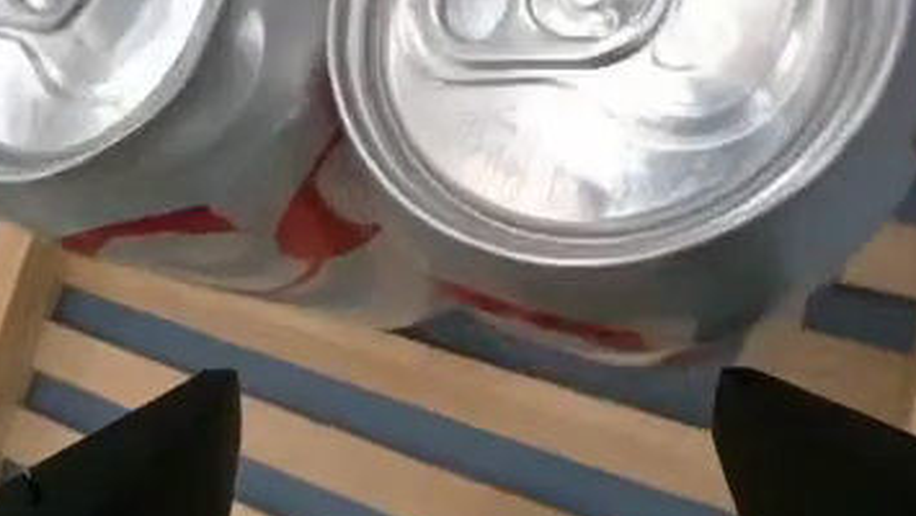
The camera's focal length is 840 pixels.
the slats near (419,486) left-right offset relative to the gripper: 5 millimeters left
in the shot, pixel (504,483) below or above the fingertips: below
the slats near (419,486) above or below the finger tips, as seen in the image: below
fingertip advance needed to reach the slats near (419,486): 86 millimeters
